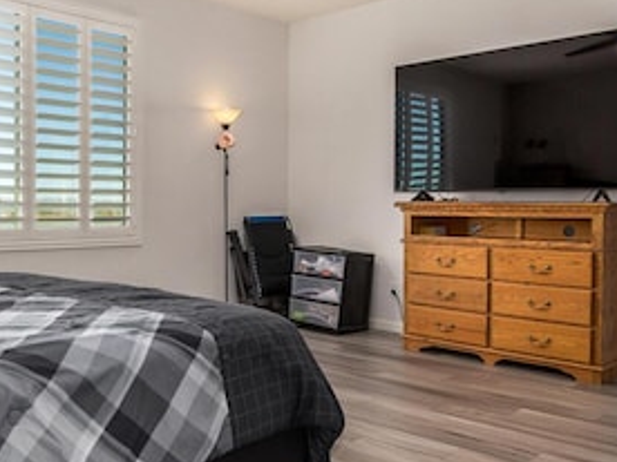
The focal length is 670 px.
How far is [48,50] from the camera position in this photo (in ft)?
13.6

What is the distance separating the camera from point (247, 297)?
17.9 ft

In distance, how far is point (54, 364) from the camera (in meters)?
1.33

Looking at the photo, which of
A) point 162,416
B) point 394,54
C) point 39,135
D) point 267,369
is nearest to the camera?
point 162,416

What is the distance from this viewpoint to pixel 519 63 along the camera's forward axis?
4.34m

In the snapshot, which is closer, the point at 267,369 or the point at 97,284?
the point at 267,369

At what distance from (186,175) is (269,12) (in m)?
1.63

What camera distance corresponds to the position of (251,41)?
5.61m

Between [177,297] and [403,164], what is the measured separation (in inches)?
124

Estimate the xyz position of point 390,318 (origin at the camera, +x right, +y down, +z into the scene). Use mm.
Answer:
(614, 679, 5386)

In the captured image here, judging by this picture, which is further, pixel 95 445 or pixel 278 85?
pixel 278 85

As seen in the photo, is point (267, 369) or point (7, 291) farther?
point (7, 291)

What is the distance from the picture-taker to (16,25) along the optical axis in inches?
156

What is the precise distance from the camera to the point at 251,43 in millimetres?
5611

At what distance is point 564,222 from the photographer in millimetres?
4326

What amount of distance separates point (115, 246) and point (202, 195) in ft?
2.96

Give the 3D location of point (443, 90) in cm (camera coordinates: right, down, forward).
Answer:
(90, -97, 468)

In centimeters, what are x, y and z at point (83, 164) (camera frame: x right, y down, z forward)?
(-152, -45, 435)

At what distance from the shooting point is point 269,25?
19.0ft

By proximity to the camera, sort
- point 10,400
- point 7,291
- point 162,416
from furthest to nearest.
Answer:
point 7,291
point 162,416
point 10,400

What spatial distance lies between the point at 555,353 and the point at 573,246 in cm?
63

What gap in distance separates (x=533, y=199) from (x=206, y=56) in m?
2.64

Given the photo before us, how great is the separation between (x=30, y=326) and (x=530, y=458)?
2.05 m
